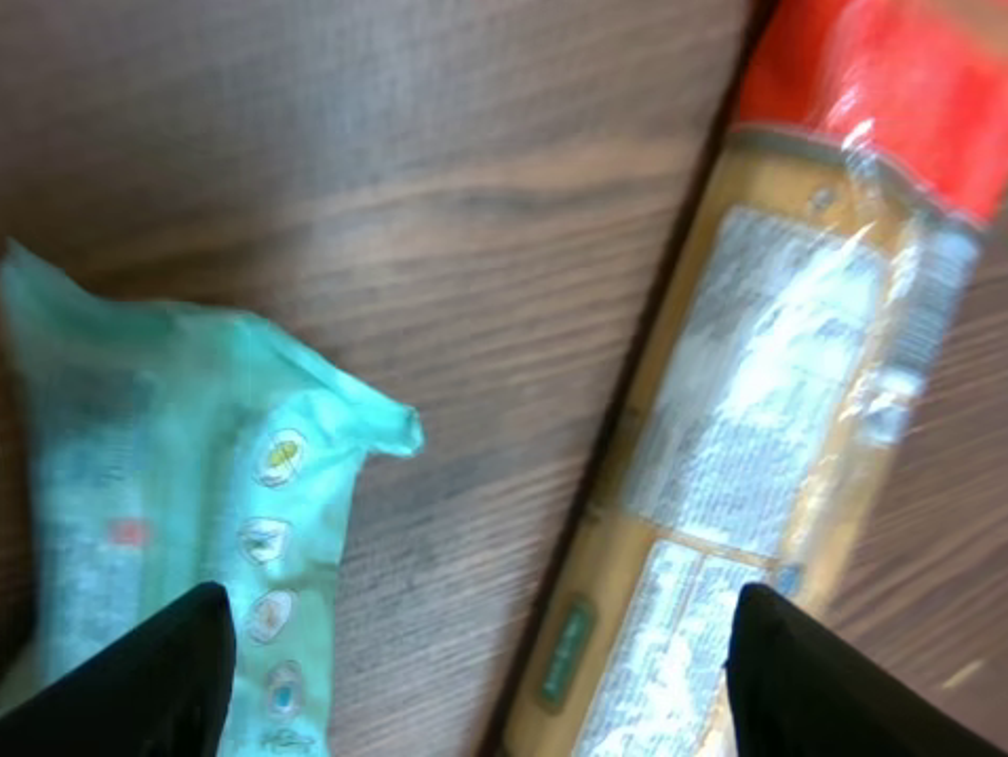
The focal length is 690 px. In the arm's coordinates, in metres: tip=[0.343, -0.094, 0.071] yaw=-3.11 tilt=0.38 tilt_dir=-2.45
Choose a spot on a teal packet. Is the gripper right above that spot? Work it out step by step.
Teal packet: pixel (205, 433)
Where the gripper would land: (374, 449)
Error right in the picture ≈ -0.037 m
Error up in the picture ≈ 0.012 m
Picture right, in the arm's axes = (cos(yaw), sin(yaw)) = (cos(-3.11), sin(-3.11)) = (-1.000, -0.032)
Picture up, in the arm's axes = (-sin(yaw), cos(yaw)) = (0.032, -1.000)
Move = error right · picture right + error up · picture up = -0.037 · (-1.000, -0.032) + 0.012 · (0.032, -1.000) = (0.037, -0.011) m
New position = tip + move = (0.343, -0.094) + (0.037, -0.011) = (0.380, -0.105) m
Distance to move = √(0.037² + (-0.011)²) = 0.039 m
Lined up (within 0.02 m)? 0.039 ≥ 0.02, so no
